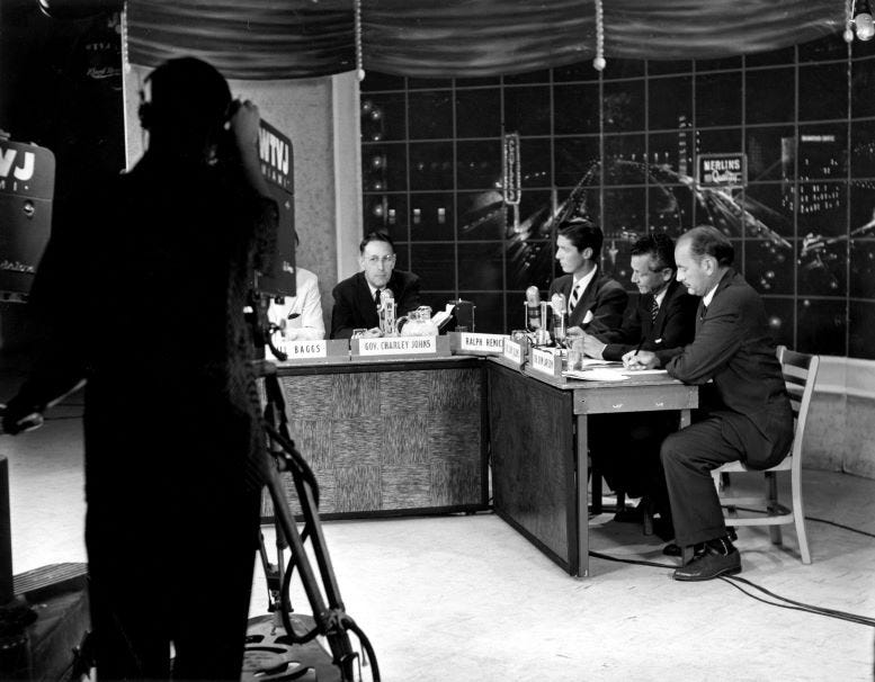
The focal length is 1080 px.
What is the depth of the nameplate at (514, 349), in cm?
506.2
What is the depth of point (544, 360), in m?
4.68
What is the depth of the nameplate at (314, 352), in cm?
539.5
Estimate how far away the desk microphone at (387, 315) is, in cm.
549.2
